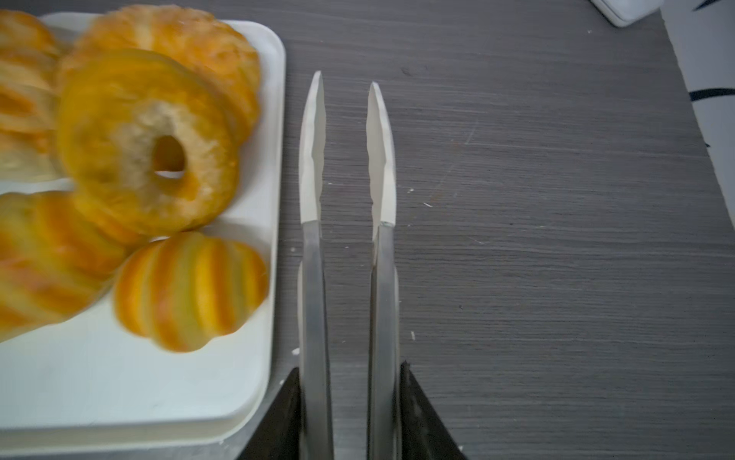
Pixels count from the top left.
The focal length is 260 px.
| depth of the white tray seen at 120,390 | 16.9 cm |
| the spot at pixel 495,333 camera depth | 19.4 cm |
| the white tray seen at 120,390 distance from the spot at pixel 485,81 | 37.8 cm |
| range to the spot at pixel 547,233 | 21.6 cm |
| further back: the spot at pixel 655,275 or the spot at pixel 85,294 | The spot at pixel 655,275 |
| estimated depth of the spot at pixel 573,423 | 18.2 cm |
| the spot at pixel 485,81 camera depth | 25.1 cm |
